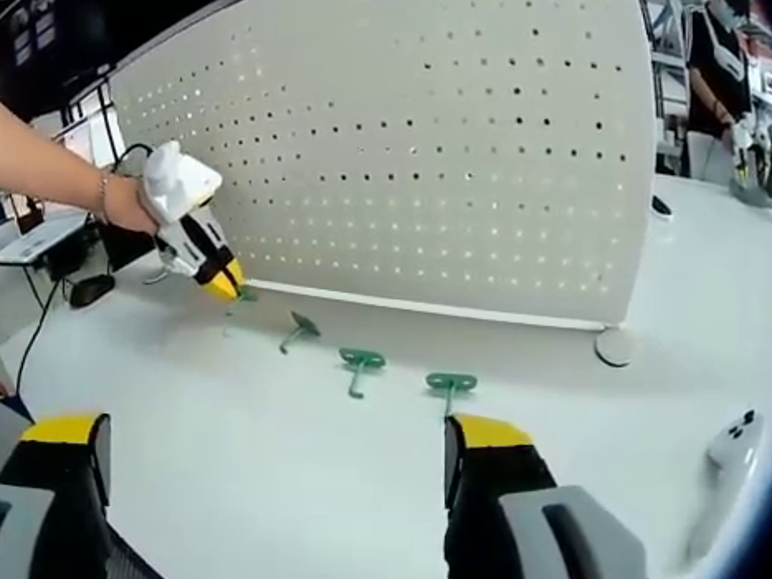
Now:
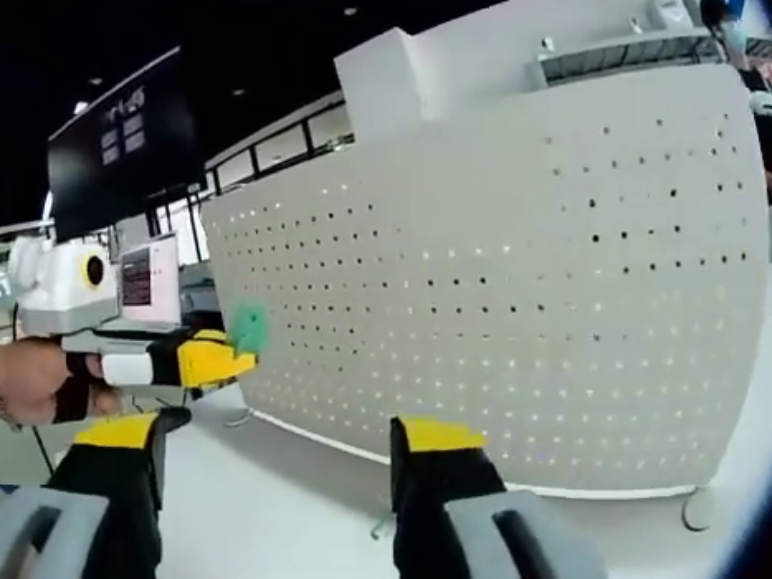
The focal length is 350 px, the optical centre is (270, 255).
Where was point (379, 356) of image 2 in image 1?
[291, 202]
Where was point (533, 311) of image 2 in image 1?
[432, 154]
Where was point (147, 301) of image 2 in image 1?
hidden
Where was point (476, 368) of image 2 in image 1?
[384, 208]
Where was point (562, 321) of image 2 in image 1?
[461, 164]
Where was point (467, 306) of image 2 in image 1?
[368, 148]
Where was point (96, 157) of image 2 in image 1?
[10, 62]
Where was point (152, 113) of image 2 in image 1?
[63, 9]
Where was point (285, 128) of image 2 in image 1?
[197, 21]
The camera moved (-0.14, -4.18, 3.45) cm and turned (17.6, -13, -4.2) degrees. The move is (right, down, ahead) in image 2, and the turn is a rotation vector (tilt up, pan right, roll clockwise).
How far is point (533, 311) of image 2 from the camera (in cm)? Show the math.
In image 1: (432, 154)
Lens distortion: too large to triangulate
Depth by eye ≈ 22.2 cm
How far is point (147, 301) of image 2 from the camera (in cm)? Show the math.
In image 1: hidden, so can't triangulate
Depth by eye ≈ 90.7 cm
